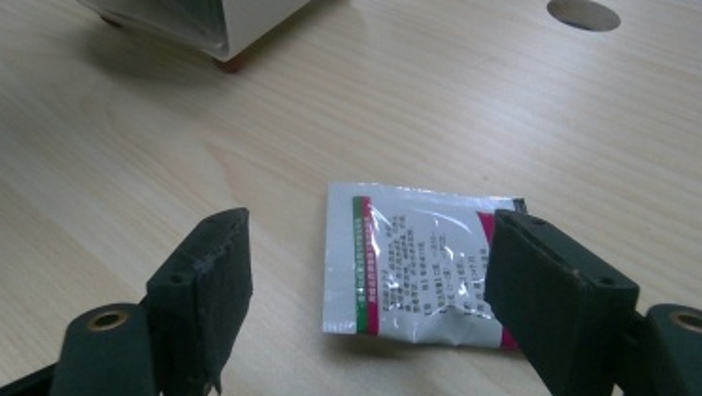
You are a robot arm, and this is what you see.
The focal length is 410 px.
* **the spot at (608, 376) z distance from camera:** 71 millimeters
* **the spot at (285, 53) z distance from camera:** 241 millimeters
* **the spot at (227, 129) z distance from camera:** 198 millimeters
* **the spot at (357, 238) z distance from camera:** 149 millimeters
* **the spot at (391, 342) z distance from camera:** 138 millimeters
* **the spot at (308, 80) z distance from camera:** 227 millimeters
